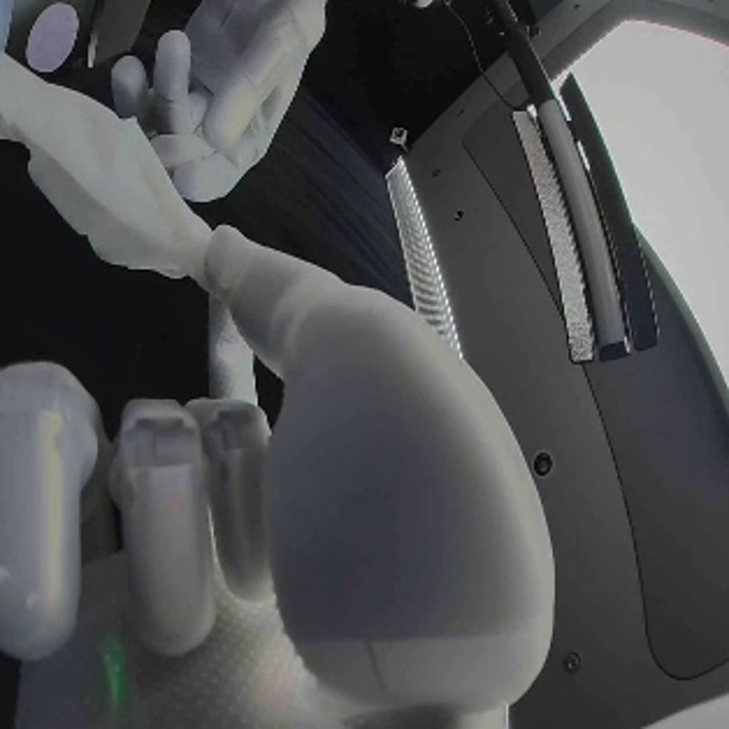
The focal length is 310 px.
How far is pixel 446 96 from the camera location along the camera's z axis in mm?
2332

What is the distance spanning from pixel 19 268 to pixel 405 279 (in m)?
1.985

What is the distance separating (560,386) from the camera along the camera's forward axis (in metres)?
1.289

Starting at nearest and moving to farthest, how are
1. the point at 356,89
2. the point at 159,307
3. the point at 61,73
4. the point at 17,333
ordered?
the point at 61,73, the point at 17,333, the point at 159,307, the point at 356,89

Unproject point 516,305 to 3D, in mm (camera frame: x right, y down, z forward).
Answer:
(796, -240, 1557)

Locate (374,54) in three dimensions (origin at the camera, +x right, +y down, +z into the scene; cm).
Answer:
(20.0, -196.1, 207.0)

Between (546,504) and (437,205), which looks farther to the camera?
(437,205)

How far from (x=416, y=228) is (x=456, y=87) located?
1148 millimetres

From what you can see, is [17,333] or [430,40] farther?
[430,40]

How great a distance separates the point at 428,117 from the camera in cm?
245.0

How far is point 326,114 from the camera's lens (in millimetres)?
2176

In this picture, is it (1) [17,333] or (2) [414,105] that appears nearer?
(1) [17,333]

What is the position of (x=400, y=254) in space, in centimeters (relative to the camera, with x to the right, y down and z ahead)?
(26.9, -62.0, 219.0)

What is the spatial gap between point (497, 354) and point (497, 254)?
1.605 feet

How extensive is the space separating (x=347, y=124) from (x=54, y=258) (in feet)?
8.284

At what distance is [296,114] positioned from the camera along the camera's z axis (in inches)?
67.60

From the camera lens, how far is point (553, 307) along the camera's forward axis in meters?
1.406

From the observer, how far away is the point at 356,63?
2099 millimetres

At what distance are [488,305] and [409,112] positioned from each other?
165.5cm

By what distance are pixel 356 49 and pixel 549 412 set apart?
2.383 metres

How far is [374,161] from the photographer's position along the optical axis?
267.3 cm

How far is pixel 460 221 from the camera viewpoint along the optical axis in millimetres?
1989

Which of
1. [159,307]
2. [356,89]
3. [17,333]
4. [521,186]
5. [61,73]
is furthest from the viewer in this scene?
[356,89]
